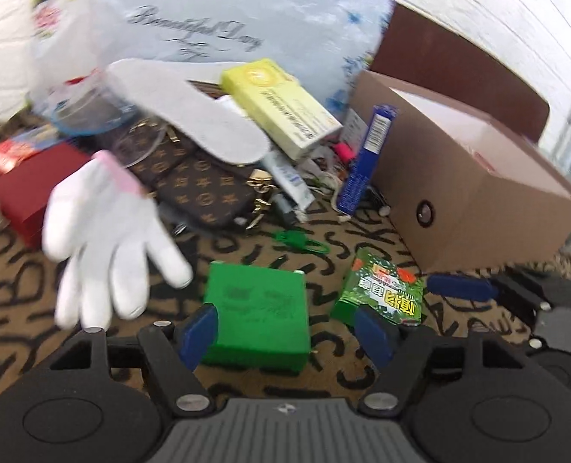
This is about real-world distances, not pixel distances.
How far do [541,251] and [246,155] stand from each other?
0.40 metres

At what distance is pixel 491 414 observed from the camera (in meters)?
0.05

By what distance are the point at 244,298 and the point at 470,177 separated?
0.20m

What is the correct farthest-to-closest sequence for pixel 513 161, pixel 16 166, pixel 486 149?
pixel 486 149
pixel 513 161
pixel 16 166

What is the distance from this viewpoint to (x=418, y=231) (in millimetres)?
291

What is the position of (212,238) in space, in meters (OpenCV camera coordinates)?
(-0.055, 0.005, 0.239)

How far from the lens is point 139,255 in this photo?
0.637 feet

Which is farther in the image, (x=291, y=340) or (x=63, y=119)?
(x=63, y=119)

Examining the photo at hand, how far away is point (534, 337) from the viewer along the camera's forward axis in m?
0.12

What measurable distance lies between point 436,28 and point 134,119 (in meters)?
0.44

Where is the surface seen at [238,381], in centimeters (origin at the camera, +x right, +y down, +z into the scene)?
(-2.5, 8.1, 15.7)

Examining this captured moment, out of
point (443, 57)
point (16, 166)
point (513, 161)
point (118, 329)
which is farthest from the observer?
point (513, 161)

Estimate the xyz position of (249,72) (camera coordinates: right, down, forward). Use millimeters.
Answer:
(-37, -165, 300)

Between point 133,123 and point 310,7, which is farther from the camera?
point 310,7

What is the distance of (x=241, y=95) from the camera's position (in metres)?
0.29

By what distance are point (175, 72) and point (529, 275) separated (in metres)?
0.38

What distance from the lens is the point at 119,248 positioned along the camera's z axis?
190 mm

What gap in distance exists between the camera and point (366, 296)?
0.661ft

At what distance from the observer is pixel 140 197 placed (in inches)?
9.09

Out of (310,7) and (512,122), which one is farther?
(512,122)

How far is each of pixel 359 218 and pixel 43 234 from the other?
284 millimetres

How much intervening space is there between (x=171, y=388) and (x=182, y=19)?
40.1cm

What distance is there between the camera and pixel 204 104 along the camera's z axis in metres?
0.28
